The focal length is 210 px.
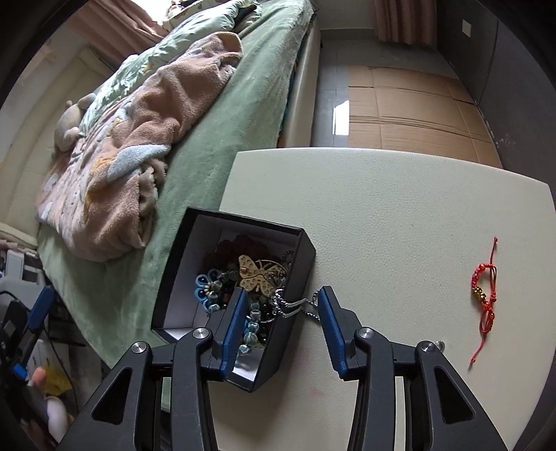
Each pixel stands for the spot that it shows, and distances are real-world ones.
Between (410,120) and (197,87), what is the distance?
0.78 metres

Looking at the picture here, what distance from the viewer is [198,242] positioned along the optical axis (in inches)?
7.21

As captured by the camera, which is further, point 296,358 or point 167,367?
point 296,358

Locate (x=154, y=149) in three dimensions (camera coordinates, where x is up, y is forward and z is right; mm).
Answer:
(135, 263, -191)

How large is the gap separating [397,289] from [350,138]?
2.327ft

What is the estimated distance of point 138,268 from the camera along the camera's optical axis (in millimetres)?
252

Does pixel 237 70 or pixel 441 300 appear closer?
pixel 441 300

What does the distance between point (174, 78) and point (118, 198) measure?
24.1 cm

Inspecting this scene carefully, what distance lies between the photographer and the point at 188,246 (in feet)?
0.57

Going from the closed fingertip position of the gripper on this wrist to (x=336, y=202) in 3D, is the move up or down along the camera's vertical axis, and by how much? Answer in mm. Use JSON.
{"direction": "up", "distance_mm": 70}

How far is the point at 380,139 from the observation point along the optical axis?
665 mm

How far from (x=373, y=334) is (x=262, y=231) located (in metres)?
0.11

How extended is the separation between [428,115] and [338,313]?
3.156 ft

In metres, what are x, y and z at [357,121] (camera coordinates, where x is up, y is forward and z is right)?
(0.467, 0.719, 0.303)

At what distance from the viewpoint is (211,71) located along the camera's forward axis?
0.929ft

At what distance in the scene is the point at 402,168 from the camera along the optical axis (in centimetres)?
17.8

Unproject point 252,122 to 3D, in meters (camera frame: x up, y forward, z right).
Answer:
(0.178, 0.291, -0.043)

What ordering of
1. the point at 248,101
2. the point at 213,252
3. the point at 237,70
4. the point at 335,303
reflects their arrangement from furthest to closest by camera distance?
the point at 237,70 → the point at 248,101 → the point at 213,252 → the point at 335,303

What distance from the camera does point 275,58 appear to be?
1.130 ft

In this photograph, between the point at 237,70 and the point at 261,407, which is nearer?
the point at 261,407

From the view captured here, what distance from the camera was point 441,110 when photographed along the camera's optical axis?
606mm

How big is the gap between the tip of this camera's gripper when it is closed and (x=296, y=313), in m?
0.04

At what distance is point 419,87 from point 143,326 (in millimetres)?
1270

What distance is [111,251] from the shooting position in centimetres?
24.9

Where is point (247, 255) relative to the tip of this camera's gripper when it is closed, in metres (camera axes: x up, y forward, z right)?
(0.022, 0.052, -0.030)

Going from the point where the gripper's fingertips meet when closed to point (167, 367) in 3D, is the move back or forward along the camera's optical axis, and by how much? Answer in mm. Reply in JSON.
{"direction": "back", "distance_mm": 66}

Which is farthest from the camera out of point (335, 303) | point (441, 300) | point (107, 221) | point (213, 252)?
point (107, 221)
